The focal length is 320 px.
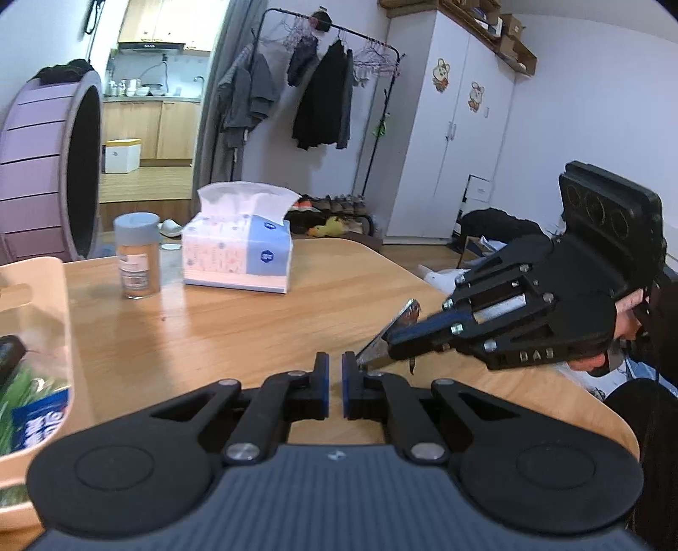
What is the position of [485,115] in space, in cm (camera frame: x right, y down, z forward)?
(122.3, -132.2, 207.9)

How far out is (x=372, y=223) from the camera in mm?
2195

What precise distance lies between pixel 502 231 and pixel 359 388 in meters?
1.51

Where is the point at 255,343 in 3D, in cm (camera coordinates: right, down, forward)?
(-6.7, 5.5, 25.6)

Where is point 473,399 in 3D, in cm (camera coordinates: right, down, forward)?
(4.1, 3.6, 8.2)

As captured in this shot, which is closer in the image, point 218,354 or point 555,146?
point 218,354

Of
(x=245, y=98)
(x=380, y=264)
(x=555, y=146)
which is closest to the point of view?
(x=380, y=264)

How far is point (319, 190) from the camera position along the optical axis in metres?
2.18

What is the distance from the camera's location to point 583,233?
167 mm

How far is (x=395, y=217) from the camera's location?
2.11 metres

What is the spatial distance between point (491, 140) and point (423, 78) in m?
0.94

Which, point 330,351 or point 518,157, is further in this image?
point 518,157

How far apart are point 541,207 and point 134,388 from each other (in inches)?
109.11

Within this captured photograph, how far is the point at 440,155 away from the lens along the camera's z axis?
2046 millimetres

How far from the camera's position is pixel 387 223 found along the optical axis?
211.7 cm

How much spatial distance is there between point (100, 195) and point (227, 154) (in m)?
0.97

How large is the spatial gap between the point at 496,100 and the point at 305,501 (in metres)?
2.88

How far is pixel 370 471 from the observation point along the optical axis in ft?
0.17

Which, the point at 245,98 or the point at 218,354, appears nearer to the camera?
the point at 218,354

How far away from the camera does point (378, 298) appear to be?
0.37 meters

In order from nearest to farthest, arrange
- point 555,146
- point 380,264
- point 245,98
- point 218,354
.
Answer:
point 218,354
point 380,264
point 245,98
point 555,146

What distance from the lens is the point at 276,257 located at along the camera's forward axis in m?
0.32

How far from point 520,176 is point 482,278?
265.9 centimetres
